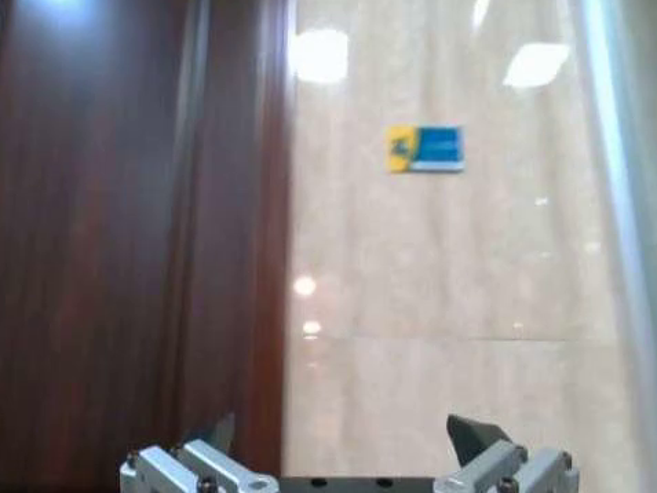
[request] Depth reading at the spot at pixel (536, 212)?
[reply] The depth is 26.9 inches.
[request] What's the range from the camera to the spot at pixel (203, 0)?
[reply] The camera is 37.1 inches from the spot at pixel (203, 0).
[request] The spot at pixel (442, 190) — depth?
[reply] The depth is 27.6 inches.
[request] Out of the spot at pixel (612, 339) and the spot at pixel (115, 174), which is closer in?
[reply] The spot at pixel (612, 339) sits closer.
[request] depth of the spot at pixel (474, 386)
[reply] Depth: 24.4 inches.
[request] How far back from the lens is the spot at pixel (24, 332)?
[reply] It's 30.1 inches away.
